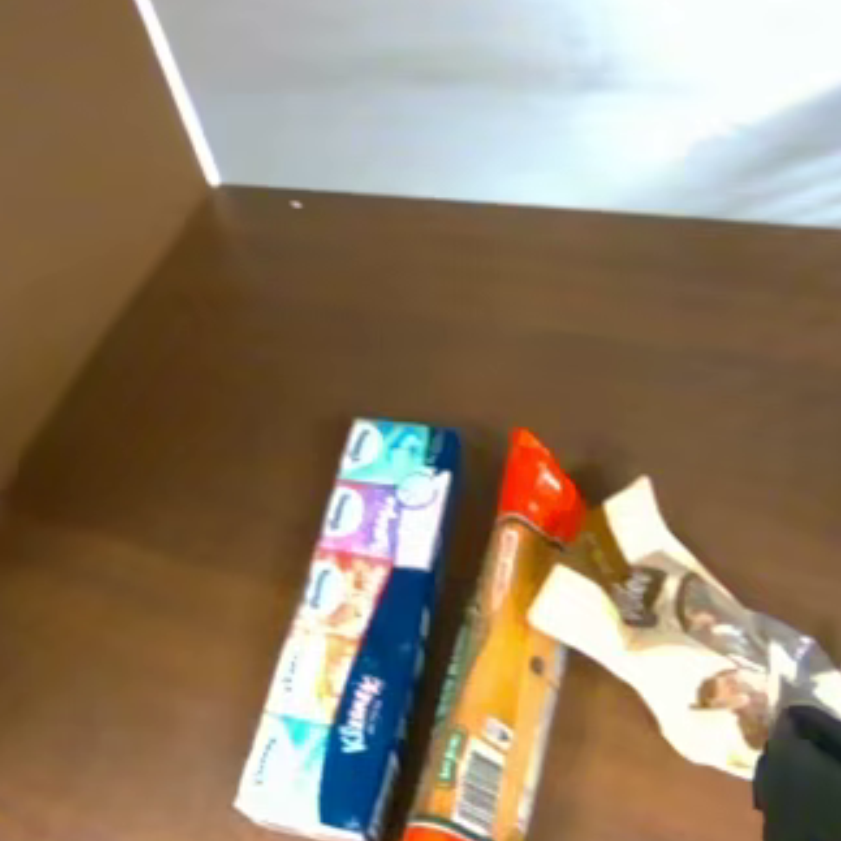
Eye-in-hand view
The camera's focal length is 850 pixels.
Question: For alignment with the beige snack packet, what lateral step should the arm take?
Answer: 0.16m to the right

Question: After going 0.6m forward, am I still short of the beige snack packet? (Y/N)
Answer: N

